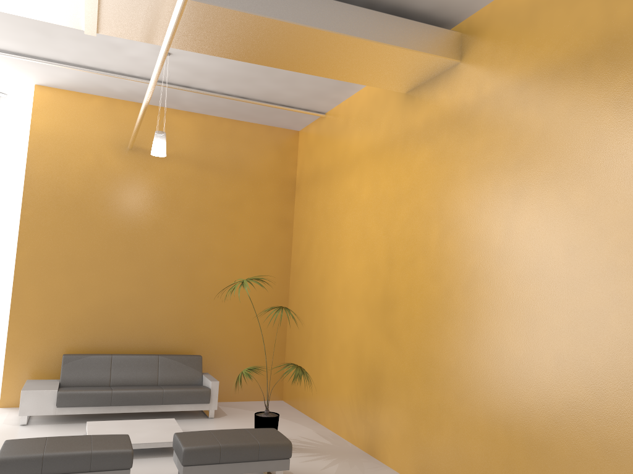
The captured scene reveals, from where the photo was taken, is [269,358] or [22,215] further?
[269,358]

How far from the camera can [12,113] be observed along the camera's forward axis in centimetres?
813

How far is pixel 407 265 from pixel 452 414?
1611 millimetres

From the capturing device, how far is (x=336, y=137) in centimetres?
786

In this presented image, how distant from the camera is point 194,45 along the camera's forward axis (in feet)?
16.8

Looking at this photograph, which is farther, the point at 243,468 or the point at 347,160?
the point at 347,160

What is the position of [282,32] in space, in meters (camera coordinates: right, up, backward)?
(-0.30, 1.79, -4.79)

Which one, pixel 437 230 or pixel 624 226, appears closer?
pixel 624 226

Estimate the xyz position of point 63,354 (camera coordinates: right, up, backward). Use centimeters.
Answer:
(-343, -160, -745)

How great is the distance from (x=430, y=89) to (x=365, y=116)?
145 centimetres

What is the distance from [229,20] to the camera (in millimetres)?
4599

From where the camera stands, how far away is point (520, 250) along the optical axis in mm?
4338

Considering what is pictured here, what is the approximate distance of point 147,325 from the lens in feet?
26.8

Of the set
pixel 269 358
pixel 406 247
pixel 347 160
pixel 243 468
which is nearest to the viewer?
pixel 243 468

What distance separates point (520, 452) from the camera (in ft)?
13.6

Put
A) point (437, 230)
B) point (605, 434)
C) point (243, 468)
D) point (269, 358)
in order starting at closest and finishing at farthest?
point (605, 434)
point (243, 468)
point (437, 230)
point (269, 358)

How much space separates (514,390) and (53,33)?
5.95 metres

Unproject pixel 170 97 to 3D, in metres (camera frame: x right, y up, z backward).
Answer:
(-2.13, 2.04, -8.03)

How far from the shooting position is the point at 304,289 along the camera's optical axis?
8.47 m

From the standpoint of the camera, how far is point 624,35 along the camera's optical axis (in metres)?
3.65

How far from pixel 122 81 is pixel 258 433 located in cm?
503

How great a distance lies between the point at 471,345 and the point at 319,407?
3376 millimetres

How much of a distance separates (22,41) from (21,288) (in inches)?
129
